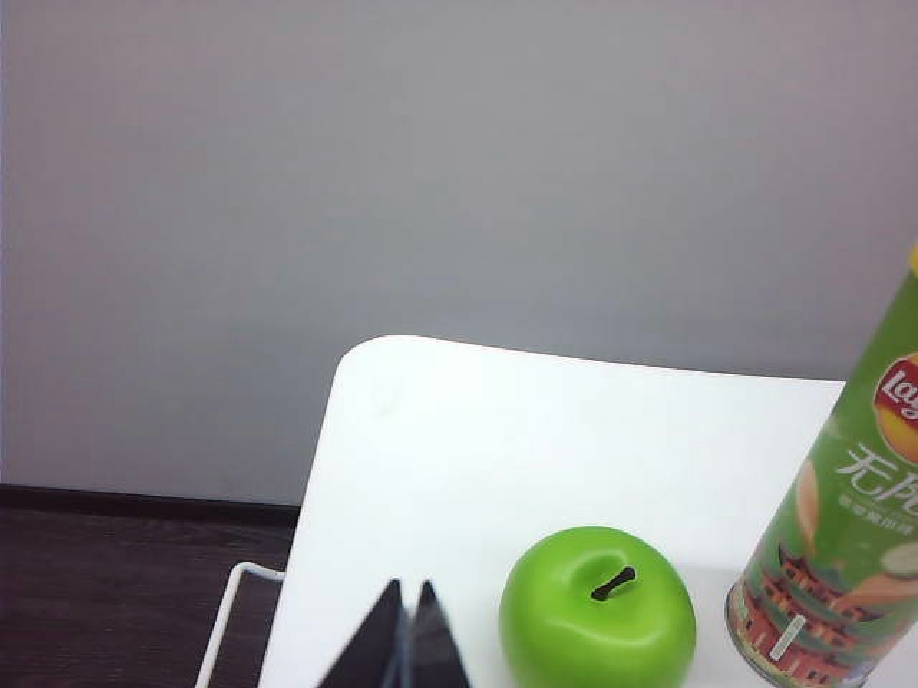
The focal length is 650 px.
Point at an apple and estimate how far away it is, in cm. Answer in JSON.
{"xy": [597, 615], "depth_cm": 25.1}
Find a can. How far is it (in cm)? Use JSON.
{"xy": [824, 598], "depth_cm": 26.2}
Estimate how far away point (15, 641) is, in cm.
96.8
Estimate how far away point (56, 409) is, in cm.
98.2
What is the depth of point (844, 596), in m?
0.256
